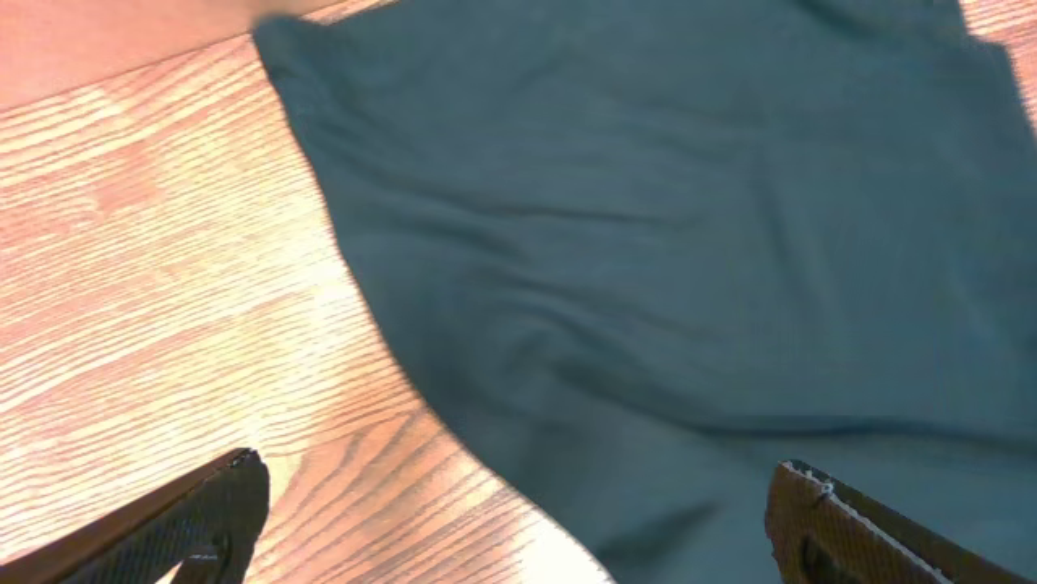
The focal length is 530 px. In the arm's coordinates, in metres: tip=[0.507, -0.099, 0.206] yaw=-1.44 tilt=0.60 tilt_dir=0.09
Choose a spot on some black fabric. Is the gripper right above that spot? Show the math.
Black fabric: pixel (682, 200)
Going straight down, the gripper lands at: (507, 404)
Gap right in the image ≈ 0.106 m
Gap up in the image ≈ 0.122 m
Image right, in the arm's axes = (cos(yaw), sin(yaw)) = (cos(-1.44), sin(-1.44)) = (0.130, -0.991)
Image up, in the arm's axes = (-sin(yaw), cos(yaw)) = (0.991, 0.130)
Move = gap right × image right + gap up × image up = 0.106 × (0.130, -0.991) + 0.122 × (0.991, 0.130) = (0.135, -0.089) m
Goal = tip + move = (0.507, -0.099) + (0.135, -0.089) = (0.642, -0.188) m
Distance to move = √(0.135² + (-0.089)²) = 0.162 m
Lined up (within 0.02 m)? 0.162 ≥ 0.02, so no
